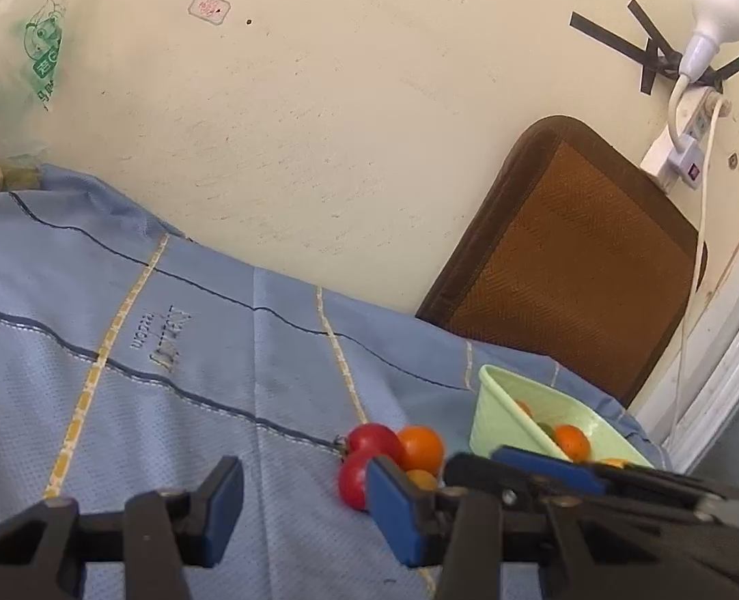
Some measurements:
Estimate how far from the lens the point at [382, 190] is.
I'd estimate 20.0 inches.
Measured from the camera, is the point at [210, 211] farther than the point at [358, 514]? (Y/N)
Y
How far away from the viewer does the point at [388, 263] sit?
Looks like 21.3 inches.
What's the z-distance of the point at [562, 544] from the camera?
3.0 inches from the camera.
distance from the point at [210, 211] to the point at [382, 190]?
Just about 6.8 inches.
How far back from the lens is the point at [713, 313]?
It's about 26.1 inches away.
